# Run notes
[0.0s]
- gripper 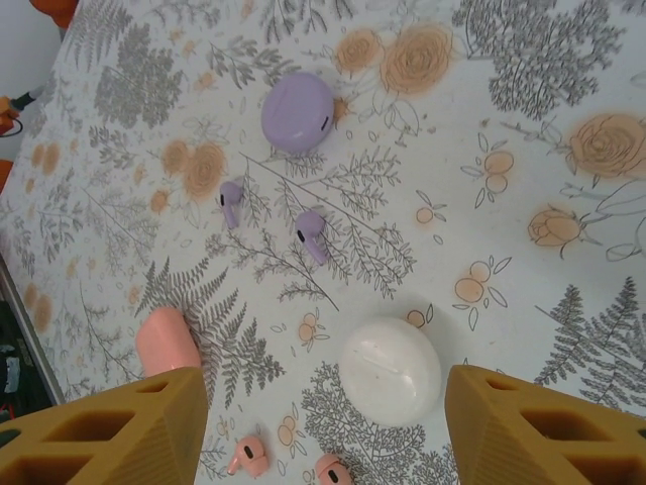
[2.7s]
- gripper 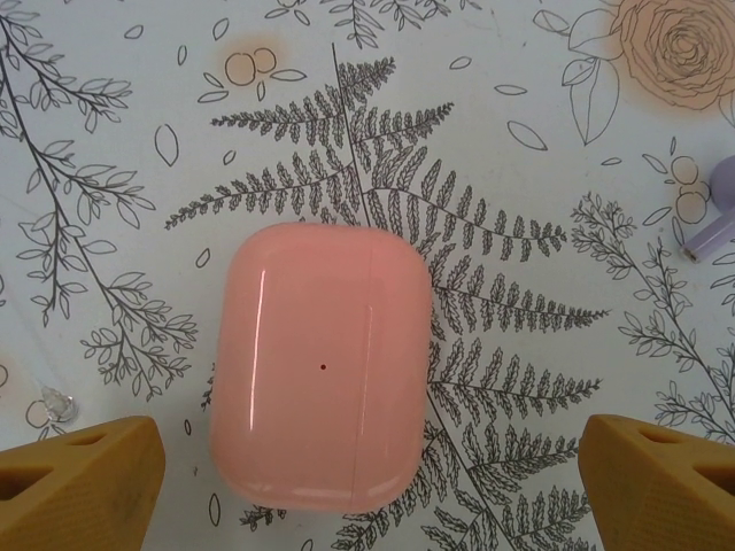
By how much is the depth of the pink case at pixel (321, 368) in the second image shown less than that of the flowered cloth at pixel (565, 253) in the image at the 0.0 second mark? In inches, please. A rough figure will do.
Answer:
3 inches
